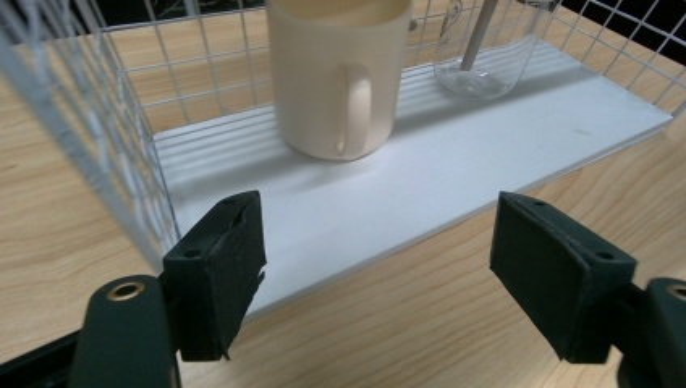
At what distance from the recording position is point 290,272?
18.4cm

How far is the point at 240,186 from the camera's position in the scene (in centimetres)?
21.9

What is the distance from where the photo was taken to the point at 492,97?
28.1 centimetres

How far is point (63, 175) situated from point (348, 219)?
19.6cm

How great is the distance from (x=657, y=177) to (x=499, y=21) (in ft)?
0.578

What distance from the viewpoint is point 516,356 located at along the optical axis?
178 mm

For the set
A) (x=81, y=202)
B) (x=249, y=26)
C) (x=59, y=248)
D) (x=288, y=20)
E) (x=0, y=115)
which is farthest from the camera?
(x=249, y=26)

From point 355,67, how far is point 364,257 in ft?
0.323

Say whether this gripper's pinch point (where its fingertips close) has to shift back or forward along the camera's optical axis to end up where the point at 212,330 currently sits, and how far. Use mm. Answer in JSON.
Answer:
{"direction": "back", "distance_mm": 43}

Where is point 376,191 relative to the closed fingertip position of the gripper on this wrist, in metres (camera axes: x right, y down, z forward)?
(0.011, -0.009, 0.109)

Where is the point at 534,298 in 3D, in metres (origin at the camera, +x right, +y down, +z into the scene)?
(0.045, 0.024, 0.082)

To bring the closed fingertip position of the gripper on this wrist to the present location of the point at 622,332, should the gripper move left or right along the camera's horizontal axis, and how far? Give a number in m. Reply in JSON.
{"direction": "right", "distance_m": 0.043}

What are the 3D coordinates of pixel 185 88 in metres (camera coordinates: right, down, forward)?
(-0.138, -0.093, 0.305)

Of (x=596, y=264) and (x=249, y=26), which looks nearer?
(x=596, y=264)

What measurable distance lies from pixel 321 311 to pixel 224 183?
0.325 ft

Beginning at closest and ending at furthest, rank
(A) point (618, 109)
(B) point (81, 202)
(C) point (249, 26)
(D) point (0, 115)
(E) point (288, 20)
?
1. (E) point (288, 20)
2. (B) point (81, 202)
3. (D) point (0, 115)
4. (A) point (618, 109)
5. (C) point (249, 26)

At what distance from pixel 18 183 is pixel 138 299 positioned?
246 millimetres

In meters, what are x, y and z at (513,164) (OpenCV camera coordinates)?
(0.120, -0.021, 0.246)

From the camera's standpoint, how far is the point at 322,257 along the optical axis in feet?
0.625

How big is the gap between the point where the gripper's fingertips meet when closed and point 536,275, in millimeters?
49

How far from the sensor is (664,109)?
0.331 metres

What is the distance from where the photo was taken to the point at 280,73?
199 mm

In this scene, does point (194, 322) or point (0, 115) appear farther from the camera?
point (0, 115)

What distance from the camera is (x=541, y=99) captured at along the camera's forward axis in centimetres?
29.9

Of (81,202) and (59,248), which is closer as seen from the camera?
(59,248)

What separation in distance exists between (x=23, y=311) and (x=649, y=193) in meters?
0.403

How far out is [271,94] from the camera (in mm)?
303
